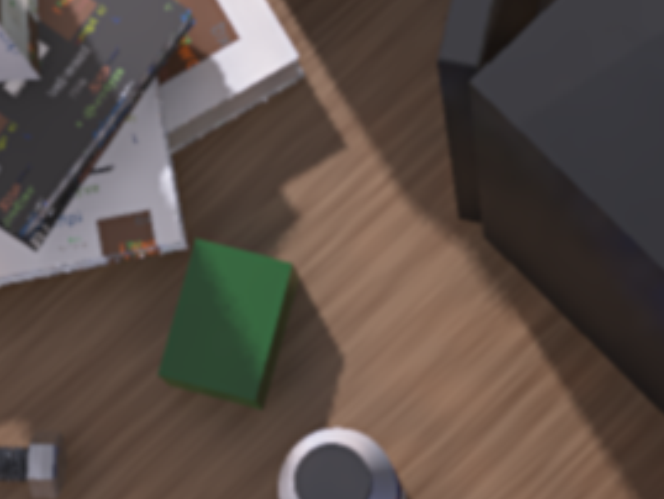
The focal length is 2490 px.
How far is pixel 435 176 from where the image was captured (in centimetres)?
109.1

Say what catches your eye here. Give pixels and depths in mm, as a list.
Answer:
- bottle [341, 492]: 970 mm
- bolt [1, 463]: 1063 mm

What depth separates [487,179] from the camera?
0.946m

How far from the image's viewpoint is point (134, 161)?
105.3 centimetres

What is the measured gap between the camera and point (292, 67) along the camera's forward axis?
1.087 m

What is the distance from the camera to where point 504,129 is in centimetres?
83.2
